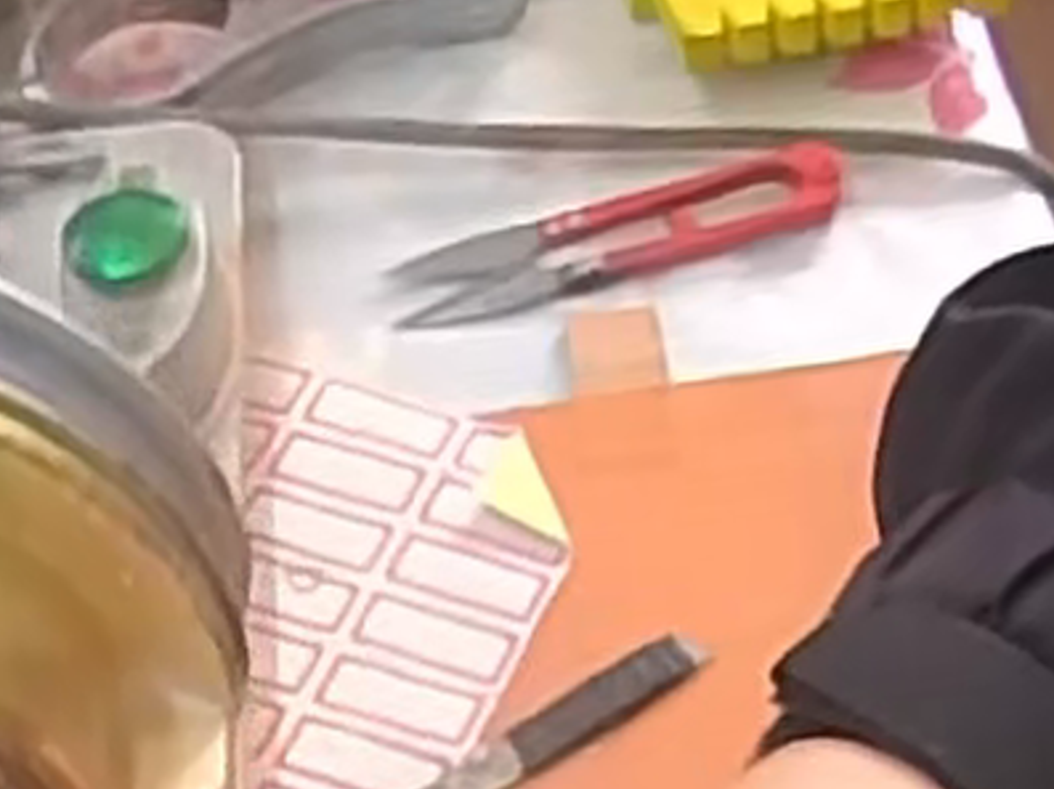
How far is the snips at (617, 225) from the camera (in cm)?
47.2
